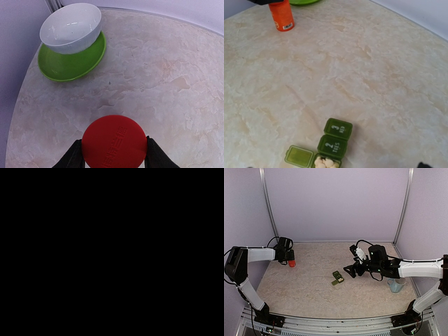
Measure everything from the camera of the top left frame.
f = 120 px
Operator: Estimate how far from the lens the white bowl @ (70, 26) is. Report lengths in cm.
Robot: Around 23.7 centimeters.
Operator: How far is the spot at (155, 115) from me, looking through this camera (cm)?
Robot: Around 19.6 centimeters.
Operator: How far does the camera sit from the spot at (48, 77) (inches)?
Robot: Around 8.4 inches.
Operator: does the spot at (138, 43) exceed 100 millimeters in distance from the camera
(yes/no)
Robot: Yes.
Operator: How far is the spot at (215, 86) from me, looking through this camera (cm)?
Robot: Around 20.7 centimeters.
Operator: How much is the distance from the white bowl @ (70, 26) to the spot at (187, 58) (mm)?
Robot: Around 266 millimeters.
